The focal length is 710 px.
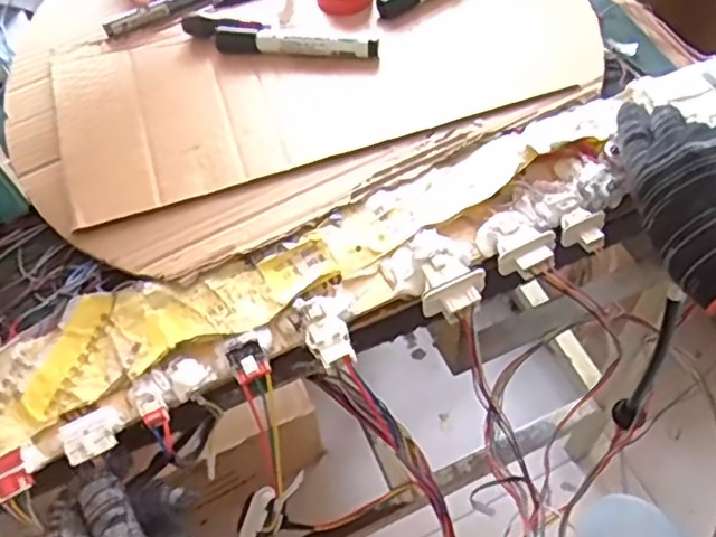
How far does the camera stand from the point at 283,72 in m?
0.569

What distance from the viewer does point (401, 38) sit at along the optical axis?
0.581m

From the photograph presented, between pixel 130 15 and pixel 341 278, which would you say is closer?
pixel 341 278

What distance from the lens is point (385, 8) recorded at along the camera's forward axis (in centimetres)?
59.0

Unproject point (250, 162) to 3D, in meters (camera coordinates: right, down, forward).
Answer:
(-0.078, -0.077, 0.521)

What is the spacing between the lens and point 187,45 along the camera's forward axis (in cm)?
59.8

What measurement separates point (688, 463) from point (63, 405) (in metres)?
1.076

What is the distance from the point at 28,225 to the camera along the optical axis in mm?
536

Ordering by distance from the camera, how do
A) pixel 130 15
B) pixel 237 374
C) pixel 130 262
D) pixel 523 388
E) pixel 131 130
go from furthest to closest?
pixel 523 388, pixel 130 15, pixel 131 130, pixel 130 262, pixel 237 374

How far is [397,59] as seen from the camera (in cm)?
56.9

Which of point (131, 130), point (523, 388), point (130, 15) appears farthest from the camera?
point (523, 388)

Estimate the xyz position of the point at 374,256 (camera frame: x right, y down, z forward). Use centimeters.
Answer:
(1.1, -0.8, 47.2)

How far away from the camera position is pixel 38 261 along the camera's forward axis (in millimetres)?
514

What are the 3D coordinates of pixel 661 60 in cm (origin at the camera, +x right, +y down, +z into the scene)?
(25.5, -17.4, 58.1)

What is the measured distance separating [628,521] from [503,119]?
0.502m

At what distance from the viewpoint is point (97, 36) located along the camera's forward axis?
61.1 cm

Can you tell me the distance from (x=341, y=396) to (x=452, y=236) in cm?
21.8

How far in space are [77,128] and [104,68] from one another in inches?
2.72

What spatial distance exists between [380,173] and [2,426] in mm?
289

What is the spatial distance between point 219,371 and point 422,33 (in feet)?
1.069

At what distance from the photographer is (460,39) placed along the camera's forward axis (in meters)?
0.583

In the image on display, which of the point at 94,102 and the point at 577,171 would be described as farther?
the point at 94,102

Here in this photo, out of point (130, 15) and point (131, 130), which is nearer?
point (131, 130)
